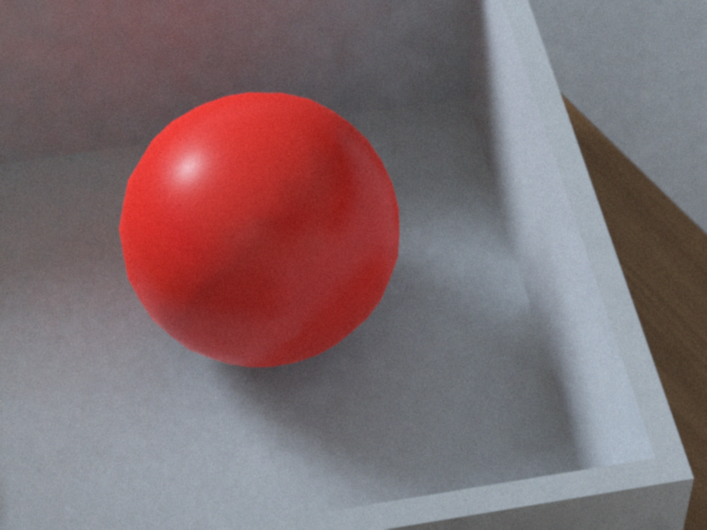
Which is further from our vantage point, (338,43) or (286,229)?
(338,43)

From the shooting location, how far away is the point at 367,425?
59.5cm

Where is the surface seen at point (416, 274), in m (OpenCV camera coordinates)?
(0.018, 0.003, 0.629)

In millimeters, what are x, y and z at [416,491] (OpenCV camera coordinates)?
(17, 60, 581)

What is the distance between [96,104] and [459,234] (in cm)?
11.4

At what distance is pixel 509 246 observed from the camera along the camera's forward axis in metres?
0.635

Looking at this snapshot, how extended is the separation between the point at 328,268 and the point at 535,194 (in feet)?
0.217

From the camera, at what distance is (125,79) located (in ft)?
2.095

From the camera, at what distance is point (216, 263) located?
1.823 ft

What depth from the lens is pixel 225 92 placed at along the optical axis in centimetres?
65.1

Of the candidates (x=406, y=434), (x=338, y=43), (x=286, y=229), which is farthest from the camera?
(x=338, y=43)

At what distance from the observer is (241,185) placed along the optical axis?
0.554 metres

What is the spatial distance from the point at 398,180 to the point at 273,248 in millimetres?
105

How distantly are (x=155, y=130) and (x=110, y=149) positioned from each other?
1.5 cm

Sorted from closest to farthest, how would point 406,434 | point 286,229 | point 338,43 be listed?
point 286,229, point 406,434, point 338,43

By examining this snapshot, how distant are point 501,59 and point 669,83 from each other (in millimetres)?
1174

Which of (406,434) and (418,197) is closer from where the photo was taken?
(406,434)

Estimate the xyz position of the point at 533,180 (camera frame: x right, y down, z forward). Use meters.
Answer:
(0.049, -0.023, 0.591)

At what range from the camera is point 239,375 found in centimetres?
60.6

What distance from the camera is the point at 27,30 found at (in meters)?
0.616

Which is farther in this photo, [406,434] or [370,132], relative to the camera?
[370,132]

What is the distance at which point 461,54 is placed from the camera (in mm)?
657

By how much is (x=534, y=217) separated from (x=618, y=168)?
7.0cm
